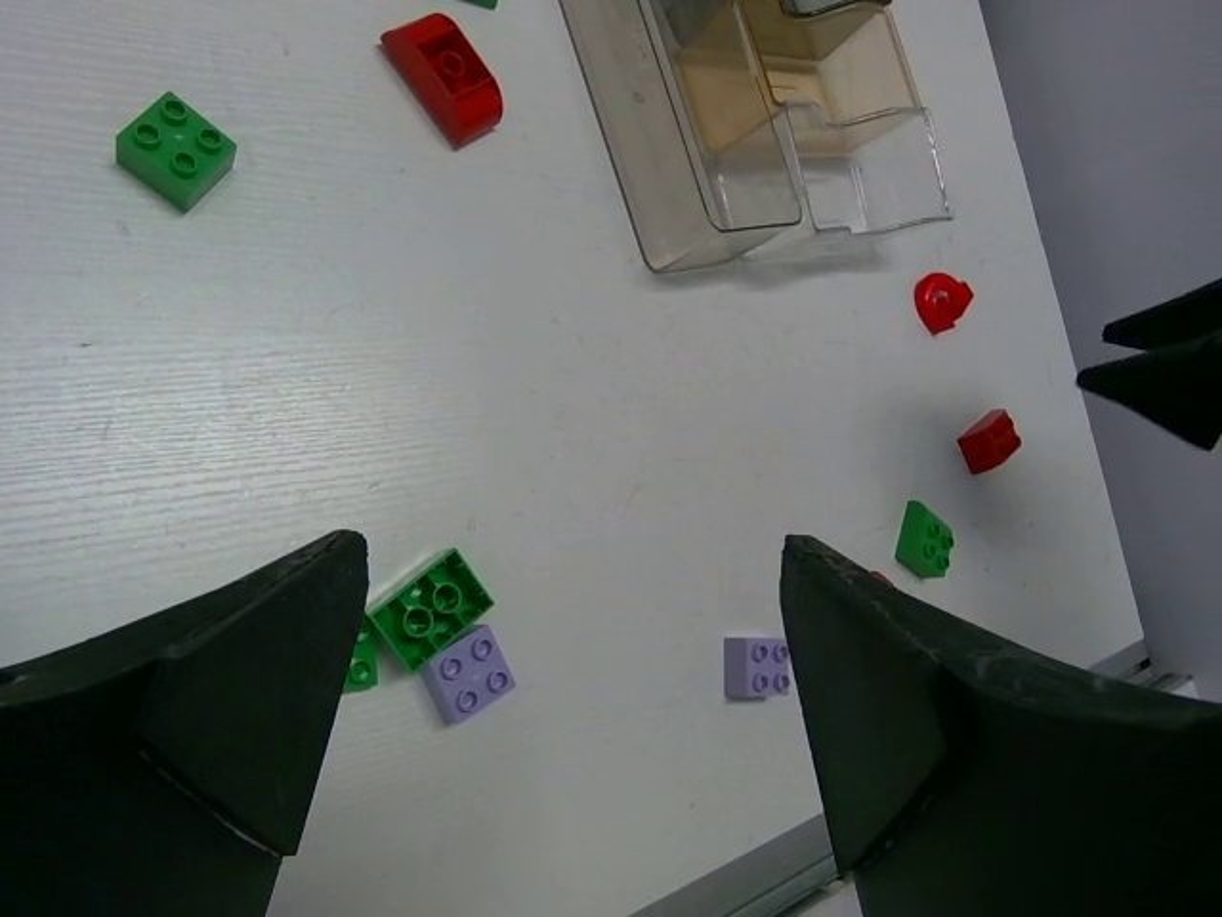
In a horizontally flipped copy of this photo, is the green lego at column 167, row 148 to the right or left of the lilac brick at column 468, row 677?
right
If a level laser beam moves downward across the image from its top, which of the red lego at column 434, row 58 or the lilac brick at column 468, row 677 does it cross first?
the red lego
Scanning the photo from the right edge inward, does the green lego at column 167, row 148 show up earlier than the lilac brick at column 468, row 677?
no
